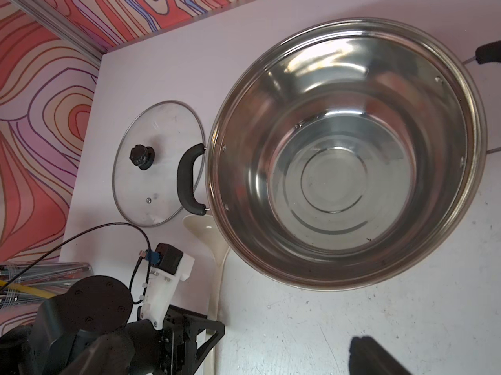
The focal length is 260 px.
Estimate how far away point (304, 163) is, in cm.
39.3
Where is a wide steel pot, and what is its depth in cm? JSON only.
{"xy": [346, 152], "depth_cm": 36.7}
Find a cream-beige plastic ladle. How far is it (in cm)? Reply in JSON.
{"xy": [199, 224], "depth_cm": 46.3}
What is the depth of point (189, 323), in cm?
32.9
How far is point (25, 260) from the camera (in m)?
0.641
